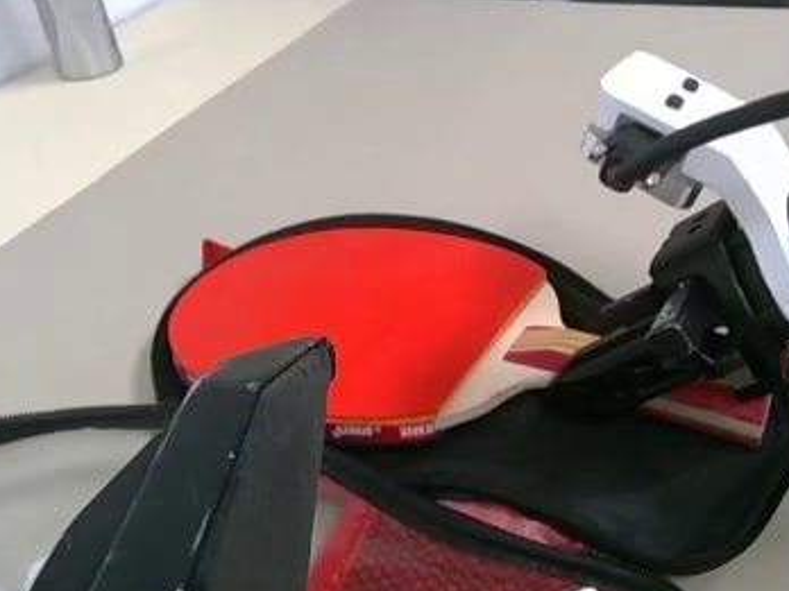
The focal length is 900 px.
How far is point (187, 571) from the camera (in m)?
0.060
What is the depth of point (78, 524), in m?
0.066
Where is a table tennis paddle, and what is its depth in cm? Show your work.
Position in the image: (427, 315)
Endpoints: (166, 335), (579, 335)
Size in pixels = 579 - 166 = 413 px
True size ~ 17.2 cm
Distance from the camera = focal length * true size / size in pixels = 900 * 17.2 / 413 = 37.5 cm
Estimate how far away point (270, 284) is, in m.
0.410
